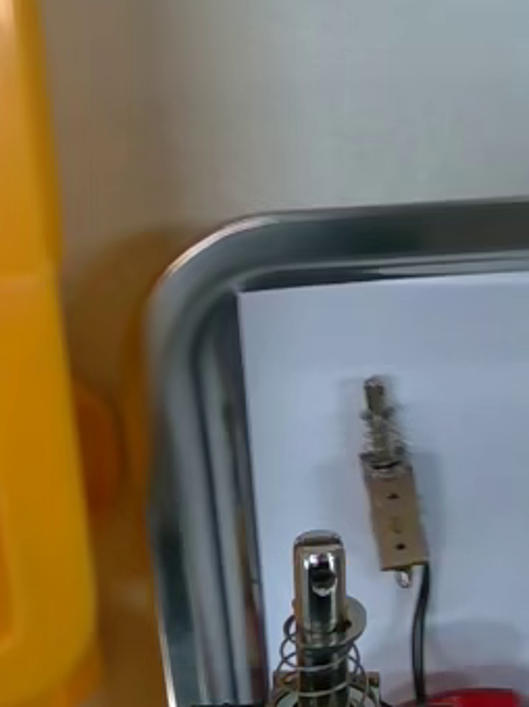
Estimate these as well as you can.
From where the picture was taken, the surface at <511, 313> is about 21.7 cm away.
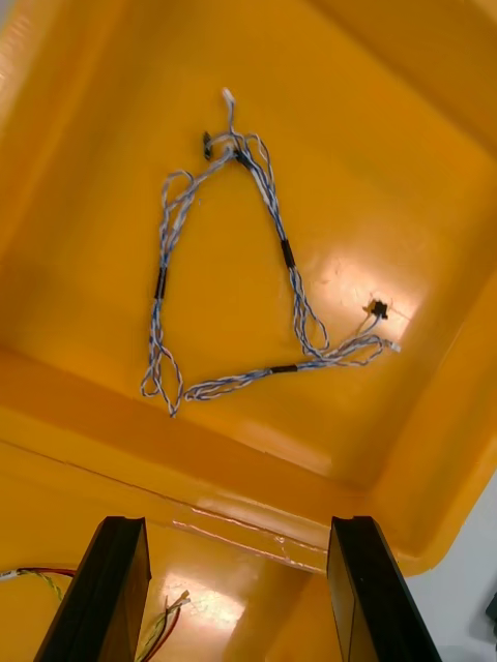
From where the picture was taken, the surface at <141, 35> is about 22.4 cm away.
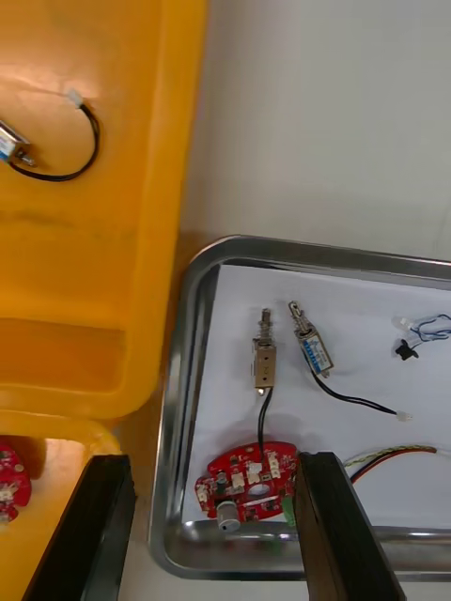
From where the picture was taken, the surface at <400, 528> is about 31.5 cm away.
